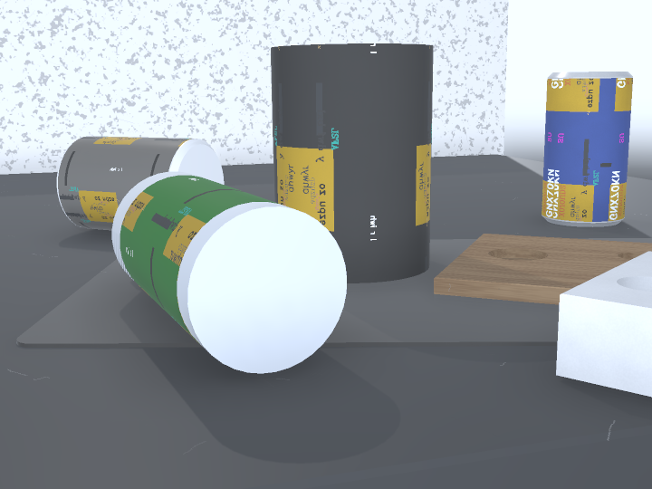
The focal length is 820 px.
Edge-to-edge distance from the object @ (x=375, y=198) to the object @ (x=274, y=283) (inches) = 1.5
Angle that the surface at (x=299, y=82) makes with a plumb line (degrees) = 0
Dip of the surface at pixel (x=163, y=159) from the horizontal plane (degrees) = 50
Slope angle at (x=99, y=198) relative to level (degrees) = 80
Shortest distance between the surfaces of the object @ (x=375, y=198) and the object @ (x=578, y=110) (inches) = 6.9
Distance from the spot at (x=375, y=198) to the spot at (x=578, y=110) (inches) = 10.0
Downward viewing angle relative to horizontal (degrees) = 11
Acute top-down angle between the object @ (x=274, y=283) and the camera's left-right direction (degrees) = 65
